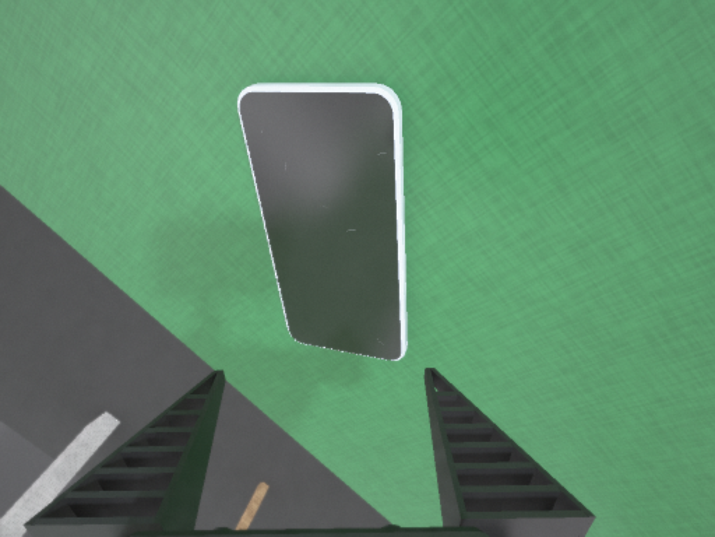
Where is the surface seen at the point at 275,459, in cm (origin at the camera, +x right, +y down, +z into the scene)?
(-41.8, 97.5, 235.4)

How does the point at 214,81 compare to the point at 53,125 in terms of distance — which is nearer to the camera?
the point at 214,81

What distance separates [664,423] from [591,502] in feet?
0.308

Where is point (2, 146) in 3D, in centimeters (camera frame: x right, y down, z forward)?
(-22.6, -7.8, 29.3)

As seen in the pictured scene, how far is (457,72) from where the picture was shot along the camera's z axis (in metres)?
0.181

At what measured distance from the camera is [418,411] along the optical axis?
0.311 m

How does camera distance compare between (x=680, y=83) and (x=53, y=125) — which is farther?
(x=53, y=125)

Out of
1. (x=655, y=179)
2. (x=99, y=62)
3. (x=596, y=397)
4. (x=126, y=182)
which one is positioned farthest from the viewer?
(x=126, y=182)

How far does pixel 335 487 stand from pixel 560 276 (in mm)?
2378

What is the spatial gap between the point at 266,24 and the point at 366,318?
0.508 feet

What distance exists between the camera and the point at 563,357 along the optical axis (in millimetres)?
244

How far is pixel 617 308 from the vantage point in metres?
0.217

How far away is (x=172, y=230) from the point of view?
28.6cm

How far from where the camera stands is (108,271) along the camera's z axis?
334 millimetres

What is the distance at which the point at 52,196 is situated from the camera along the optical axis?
1.001ft

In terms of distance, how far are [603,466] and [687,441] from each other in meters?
0.051

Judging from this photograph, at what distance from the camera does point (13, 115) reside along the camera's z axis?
0.274 m
